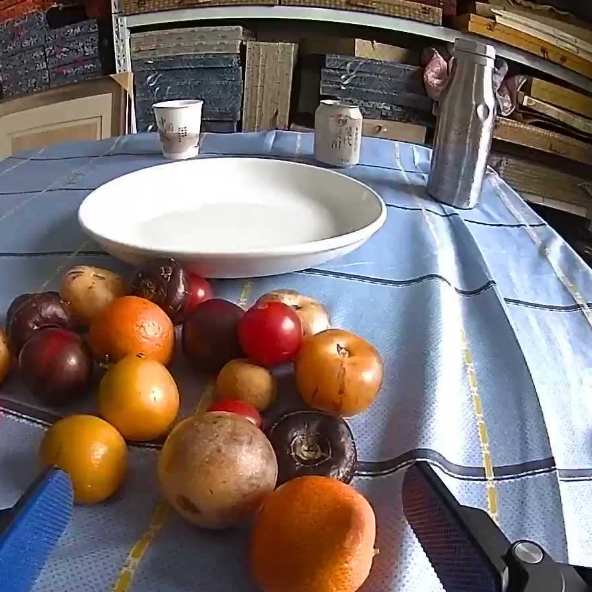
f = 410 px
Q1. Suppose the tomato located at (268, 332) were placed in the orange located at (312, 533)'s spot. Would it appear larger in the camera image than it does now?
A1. yes

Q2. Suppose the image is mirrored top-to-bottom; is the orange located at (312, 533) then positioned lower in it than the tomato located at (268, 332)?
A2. no

